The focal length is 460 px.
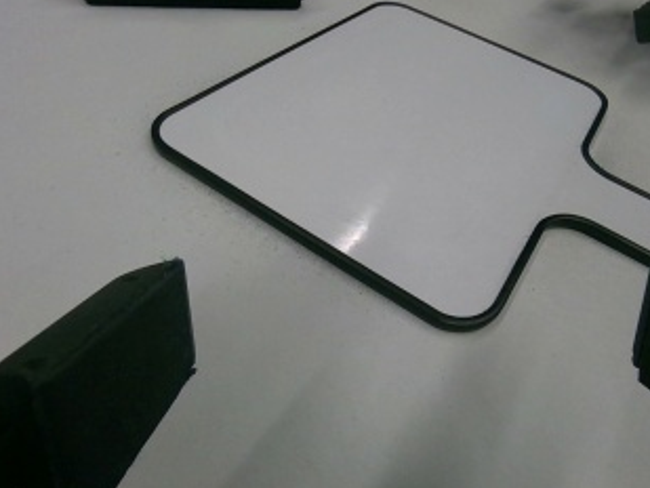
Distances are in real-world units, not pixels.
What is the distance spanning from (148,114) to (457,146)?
0.466ft

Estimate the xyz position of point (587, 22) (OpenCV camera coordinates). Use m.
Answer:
(0.204, -0.173, 0.333)

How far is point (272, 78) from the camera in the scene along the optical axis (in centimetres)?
23.6

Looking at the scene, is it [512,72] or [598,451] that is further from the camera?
[512,72]

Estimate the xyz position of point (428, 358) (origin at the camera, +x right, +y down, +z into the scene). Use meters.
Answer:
(0.033, 0.037, 0.145)

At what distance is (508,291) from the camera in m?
0.16

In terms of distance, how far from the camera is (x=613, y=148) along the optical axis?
0.748ft

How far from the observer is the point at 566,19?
33.1 centimetres

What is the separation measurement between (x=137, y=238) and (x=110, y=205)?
21 millimetres

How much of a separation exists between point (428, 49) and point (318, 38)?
66 millimetres

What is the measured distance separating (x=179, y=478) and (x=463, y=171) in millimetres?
158

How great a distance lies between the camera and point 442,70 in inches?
10.09

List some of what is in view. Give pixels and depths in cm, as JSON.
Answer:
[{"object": "whiteboard", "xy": [379, 141], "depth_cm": 21.0}]

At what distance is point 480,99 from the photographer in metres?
0.24

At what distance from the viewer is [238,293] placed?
15.7 cm

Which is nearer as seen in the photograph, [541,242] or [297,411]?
[297,411]

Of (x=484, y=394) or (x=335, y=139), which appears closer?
(x=484, y=394)

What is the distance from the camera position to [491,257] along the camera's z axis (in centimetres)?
17.0
